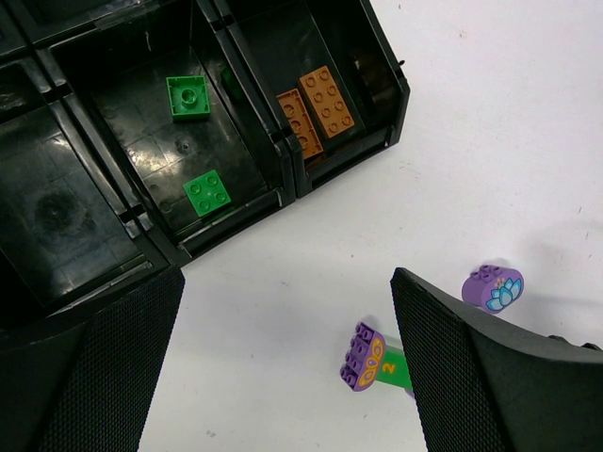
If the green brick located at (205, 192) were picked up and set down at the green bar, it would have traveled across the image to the right.
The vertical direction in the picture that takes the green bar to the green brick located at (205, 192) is up.
